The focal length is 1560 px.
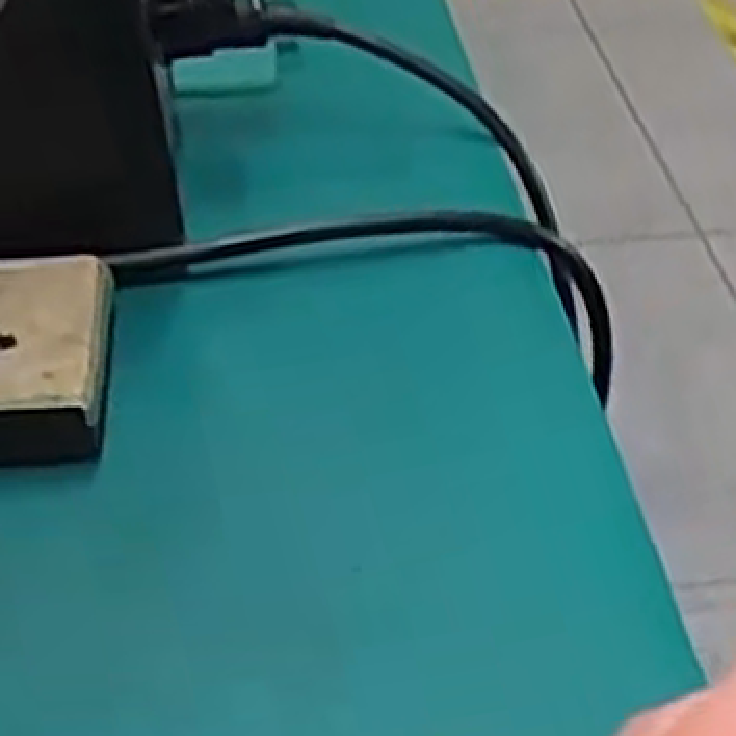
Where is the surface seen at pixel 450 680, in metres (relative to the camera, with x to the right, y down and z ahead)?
(0.016, 0.059, 0.291)

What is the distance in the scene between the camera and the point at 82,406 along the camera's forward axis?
13.71 inches

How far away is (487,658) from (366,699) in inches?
0.95

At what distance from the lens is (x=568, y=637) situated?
29.0cm

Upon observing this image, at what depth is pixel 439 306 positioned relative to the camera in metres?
0.414

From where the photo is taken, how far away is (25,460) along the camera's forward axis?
0.355 meters

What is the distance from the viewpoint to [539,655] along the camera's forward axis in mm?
289

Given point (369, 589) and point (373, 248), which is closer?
point (369, 589)

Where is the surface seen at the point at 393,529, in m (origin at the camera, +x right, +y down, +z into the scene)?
(0.006, 0.034, 0.331)

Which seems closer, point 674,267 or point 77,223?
point 77,223

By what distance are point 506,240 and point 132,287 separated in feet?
0.335

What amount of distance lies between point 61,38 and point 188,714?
0.178m

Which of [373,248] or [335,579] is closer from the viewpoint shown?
[335,579]

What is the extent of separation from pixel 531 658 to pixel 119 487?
107 mm

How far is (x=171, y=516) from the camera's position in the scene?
34.3 cm

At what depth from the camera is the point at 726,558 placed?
1438 millimetres

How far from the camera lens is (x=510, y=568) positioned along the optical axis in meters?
0.311

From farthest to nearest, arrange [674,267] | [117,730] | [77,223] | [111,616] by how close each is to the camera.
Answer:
[674,267] > [77,223] > [111,616] > [117,730]

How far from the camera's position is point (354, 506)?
0.343 meters

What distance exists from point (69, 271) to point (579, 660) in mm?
174

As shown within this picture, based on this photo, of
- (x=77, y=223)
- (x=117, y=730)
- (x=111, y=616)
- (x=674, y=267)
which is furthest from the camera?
(x=674, y=267)

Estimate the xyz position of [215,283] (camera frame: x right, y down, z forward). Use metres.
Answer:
(-0.041, -0.022, 0.418)
